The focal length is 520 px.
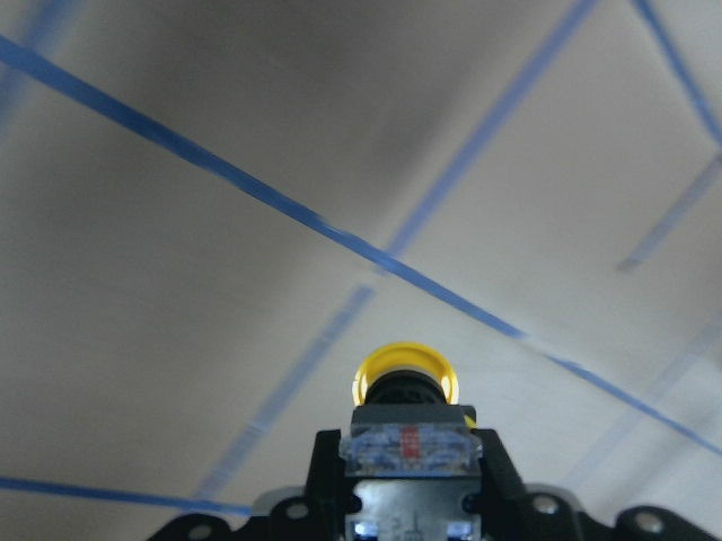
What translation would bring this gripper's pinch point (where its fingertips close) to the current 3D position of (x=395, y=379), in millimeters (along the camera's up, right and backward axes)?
(20, -2, -21)

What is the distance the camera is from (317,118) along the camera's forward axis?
0.978ft

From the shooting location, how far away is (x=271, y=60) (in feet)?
0.893

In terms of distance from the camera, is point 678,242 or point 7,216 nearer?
point 7,216

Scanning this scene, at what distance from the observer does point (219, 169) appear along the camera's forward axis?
0.288m

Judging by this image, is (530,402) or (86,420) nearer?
(86,420)

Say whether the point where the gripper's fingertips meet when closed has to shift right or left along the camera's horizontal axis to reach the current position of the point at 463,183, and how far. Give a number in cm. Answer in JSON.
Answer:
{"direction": "right", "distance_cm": 5.7}

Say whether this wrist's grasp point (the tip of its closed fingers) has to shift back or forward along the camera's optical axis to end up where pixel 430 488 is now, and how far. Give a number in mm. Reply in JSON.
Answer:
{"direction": "back", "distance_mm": 35}

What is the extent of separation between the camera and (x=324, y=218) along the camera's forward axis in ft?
1.087

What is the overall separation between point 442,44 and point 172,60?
0.504 feet

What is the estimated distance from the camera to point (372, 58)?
0.295 meters

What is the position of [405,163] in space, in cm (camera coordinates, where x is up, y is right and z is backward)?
(7.0, 2.7, -33.8)

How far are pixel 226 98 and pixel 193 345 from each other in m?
0.156

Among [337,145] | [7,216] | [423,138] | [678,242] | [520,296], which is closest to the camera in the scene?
[7,216]

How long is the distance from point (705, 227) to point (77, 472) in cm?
59.1

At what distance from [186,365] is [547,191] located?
29.3 centimetres

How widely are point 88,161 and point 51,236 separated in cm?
4.4

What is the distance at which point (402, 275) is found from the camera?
15.10 inches

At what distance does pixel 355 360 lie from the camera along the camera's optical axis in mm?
405

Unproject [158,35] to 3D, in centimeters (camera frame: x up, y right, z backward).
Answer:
(11.2, -9.7, -24.5)

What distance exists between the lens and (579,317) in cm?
51.0

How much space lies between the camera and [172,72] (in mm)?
255

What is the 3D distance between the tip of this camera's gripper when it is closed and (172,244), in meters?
0.196

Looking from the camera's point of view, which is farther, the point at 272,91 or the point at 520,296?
the point at 520,296

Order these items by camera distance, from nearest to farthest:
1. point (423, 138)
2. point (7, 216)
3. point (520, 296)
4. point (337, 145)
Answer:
1. point (7, 216)
2. point (337, 145)
3. point (423, 138)
4. point (520, 296)

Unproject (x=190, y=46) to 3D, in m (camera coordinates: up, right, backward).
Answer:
(0.110, -0.084, -0.253)

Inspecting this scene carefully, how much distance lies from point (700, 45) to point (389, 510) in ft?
1.443
